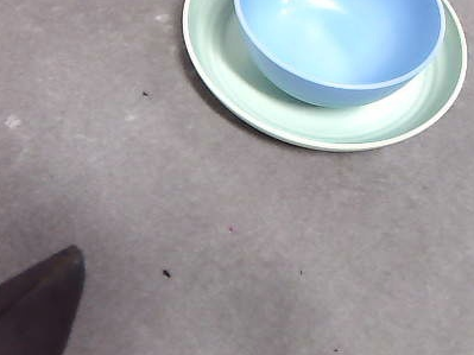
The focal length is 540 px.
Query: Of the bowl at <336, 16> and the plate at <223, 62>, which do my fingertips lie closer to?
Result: plate
